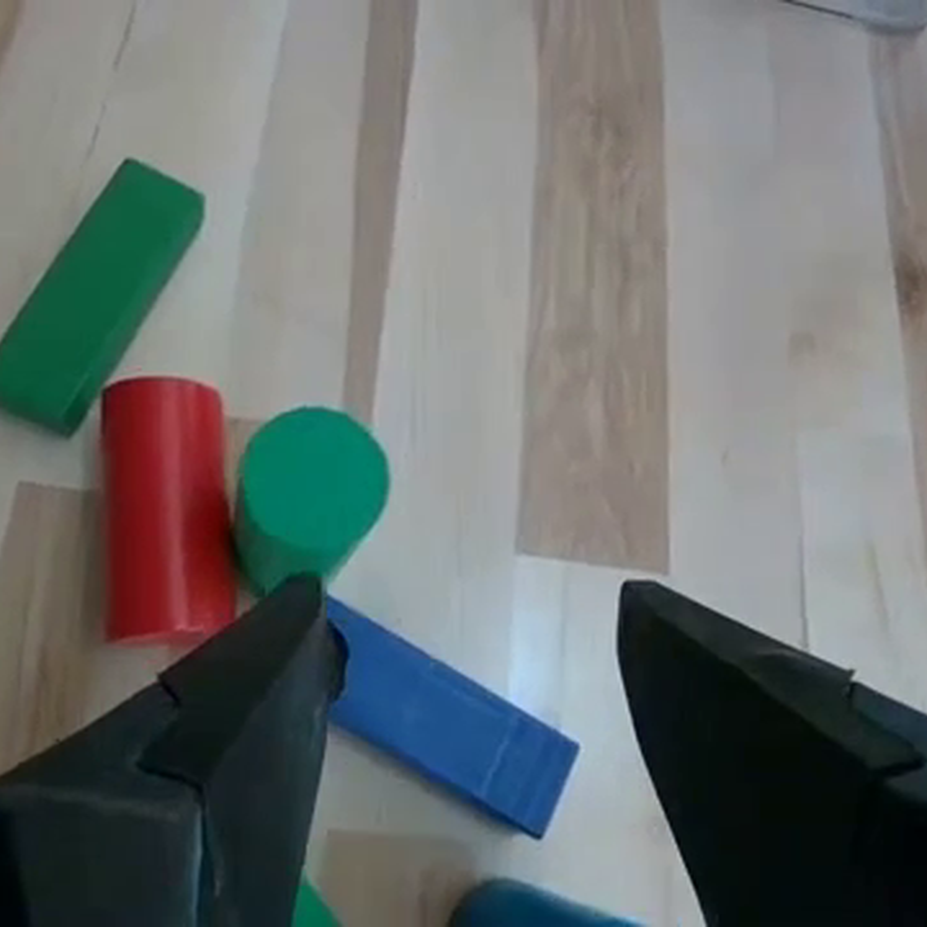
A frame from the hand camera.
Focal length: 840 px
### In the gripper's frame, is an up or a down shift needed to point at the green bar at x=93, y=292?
Up

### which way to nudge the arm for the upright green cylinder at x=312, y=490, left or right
Left

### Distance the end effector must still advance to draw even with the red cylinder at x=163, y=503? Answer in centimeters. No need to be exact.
About 8 centimeters

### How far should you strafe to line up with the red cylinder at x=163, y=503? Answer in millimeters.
Left 64 millimeters

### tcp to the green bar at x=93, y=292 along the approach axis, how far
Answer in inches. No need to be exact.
About 5 inches

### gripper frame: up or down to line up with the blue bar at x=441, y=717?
Down

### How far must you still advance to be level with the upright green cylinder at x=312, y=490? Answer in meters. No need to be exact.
About 0.05 meters

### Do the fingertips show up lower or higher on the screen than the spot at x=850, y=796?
Higher

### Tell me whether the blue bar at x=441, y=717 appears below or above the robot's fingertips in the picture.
Below

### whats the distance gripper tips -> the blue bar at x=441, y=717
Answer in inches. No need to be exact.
About 4 inches

